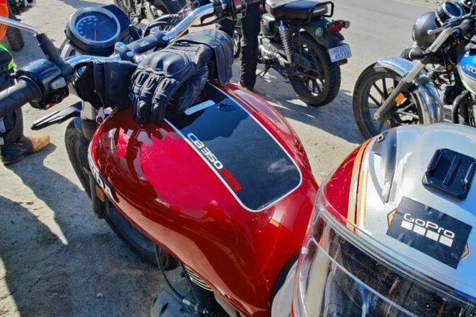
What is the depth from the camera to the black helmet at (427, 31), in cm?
281.8
